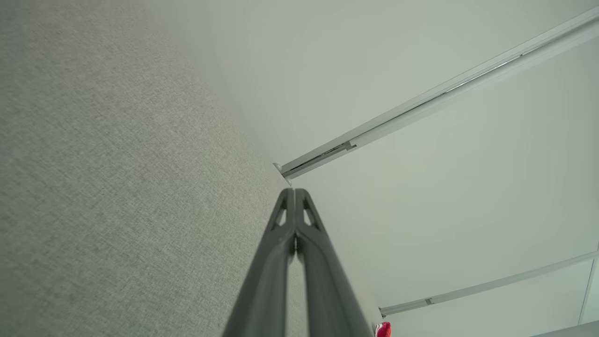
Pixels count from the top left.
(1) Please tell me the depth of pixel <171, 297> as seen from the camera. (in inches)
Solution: 6.6 in
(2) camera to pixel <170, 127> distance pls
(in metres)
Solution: 0.242 m
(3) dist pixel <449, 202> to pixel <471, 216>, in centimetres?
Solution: 12.7 cm
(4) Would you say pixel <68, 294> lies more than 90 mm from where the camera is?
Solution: yes
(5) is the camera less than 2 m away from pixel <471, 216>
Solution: yes
